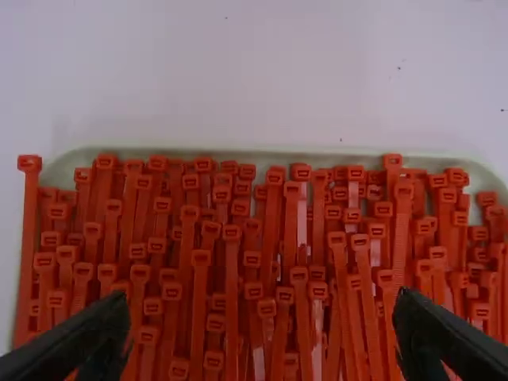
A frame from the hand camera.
Question: Is moving up or moving down in the wrist cam view what aims the gripper at the tray @ [262, 152]? Tell me briefly.
Answer: In this camera frame, the fingers aim at the tray @ [262, 152] once they move up.

Question: Let me know the depth of the tray @ [262, 152]. Tell me briefly.
Answer: The tray @ [262, 152] lies at roughly 17.0cm from the camera.

